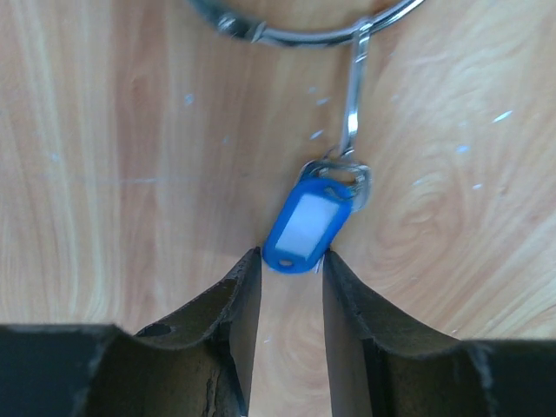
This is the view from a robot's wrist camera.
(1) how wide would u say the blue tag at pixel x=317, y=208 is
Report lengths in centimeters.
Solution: 2.1 cm.
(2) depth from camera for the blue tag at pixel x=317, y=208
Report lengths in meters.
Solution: 0.126 m.
